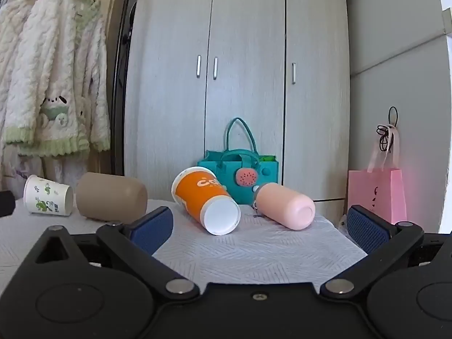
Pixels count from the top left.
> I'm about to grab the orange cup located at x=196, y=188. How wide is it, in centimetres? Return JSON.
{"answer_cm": 6.6}
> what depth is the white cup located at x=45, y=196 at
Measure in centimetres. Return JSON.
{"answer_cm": 33.0}
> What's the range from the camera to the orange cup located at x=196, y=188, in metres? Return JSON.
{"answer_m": 0.413}
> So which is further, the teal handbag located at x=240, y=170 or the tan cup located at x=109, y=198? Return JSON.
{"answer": "teal handbag"}
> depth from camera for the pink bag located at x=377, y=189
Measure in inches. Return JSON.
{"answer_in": 36.5}
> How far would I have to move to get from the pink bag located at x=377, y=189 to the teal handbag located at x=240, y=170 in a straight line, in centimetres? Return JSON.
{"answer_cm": 51.0}
